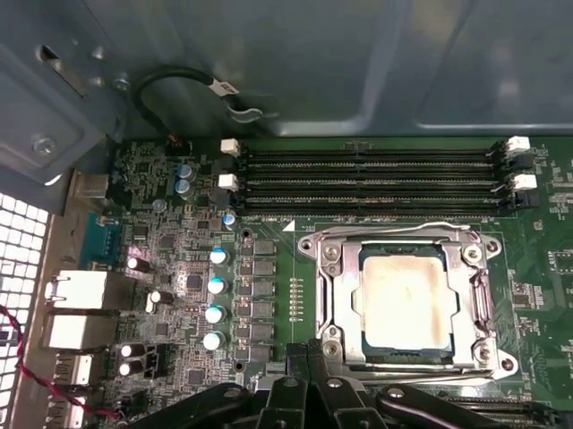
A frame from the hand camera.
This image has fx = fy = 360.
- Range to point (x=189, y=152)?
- 20.4cm.
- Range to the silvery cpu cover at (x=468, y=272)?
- 17.0cm.
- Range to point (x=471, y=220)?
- 18.3cm.
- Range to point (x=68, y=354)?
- 16.2cm.
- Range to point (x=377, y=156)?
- 19.4cm.
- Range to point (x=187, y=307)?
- 18.0cm.
